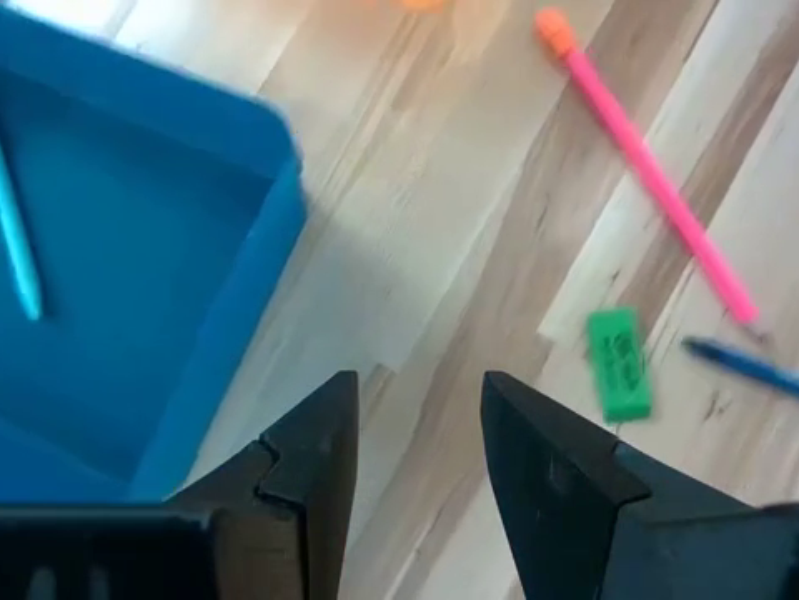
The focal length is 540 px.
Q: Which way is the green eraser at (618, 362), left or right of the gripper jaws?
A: right
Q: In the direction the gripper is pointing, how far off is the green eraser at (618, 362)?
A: 11.6 centimeters
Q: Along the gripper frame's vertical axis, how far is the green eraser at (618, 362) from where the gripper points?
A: down 4.8 centimeters
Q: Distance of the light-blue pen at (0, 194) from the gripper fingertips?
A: 26.8 centimeters
